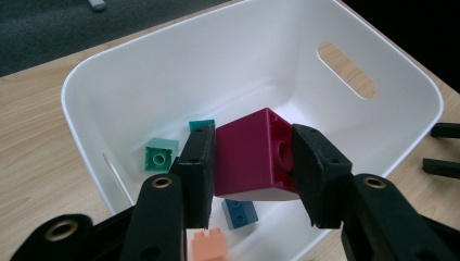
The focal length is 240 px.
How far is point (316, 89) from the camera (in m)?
0.304
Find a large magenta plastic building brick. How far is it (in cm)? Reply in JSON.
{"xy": [246, 156], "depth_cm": 9.7}
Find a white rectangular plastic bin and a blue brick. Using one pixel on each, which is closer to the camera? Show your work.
White rectangular plastic bin: pixel (347, 116), depth ≈ 28.3 cm
Blue brick: pixel (242, 212), depth ≈ 24.3 cm
Compare the depths: 24.3 < 28.3
Closer: blue brick
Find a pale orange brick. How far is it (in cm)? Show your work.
Pixel: (209, 245)
Edges: (191, 244), (226, 244)
Size in the image = 226 − 191 = 35 px
Actual size ≈ 3.3 cm
Distance from the camera = focal length × actual size / size in the image = 240 × 3.3 / 35 = 22.6 cm
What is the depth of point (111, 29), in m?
1.190
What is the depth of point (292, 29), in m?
0.276
